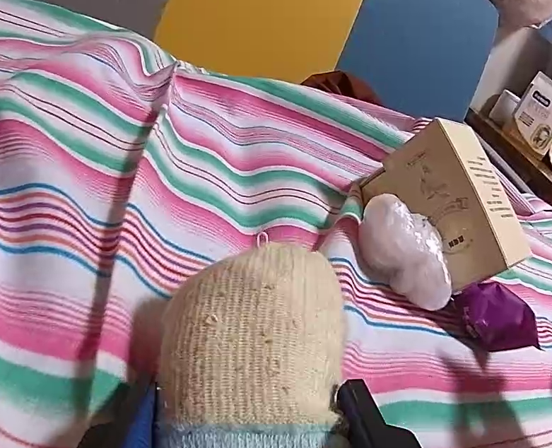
Checking: how far is the surface at column 338, row 291 from my camera right now? Use m. Reply in plain English. That's 0.144 m.
Distance from the surface at column 439, row 59 to the surface at column 547, row 437? Use m. Reply in plain English. The distance is about 0.924 m.
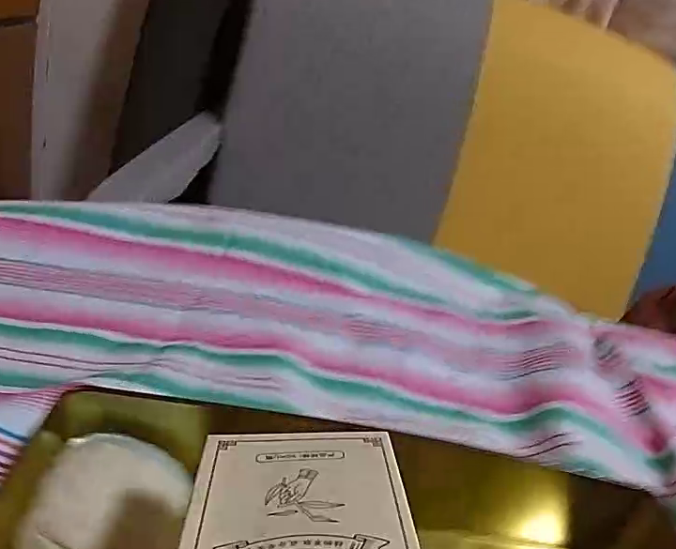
Checking: how far is the surface at column 23, row 168 from my camera right now? Use m. Reply in plain English. That's 1.184 m.
Distance from the surface at column 513, row 496 to the surface at column 122, row 474? Use m. Reply in plain English. The distance is about 0.166 m.
